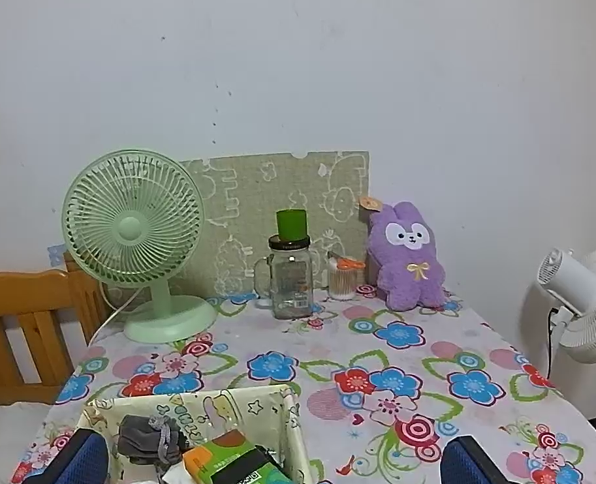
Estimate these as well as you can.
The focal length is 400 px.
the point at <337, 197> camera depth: 81.3 cm
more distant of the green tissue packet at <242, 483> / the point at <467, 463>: the green tissue packet at <242, 483>
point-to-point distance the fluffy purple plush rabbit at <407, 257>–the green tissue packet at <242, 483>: 56.2 cm
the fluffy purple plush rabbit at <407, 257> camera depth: 72.9 cm
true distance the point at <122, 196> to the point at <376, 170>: 49.9 cm
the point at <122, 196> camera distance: 52.9 cm
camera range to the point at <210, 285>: 82.0 cm
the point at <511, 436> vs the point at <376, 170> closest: the point at <511, 436>
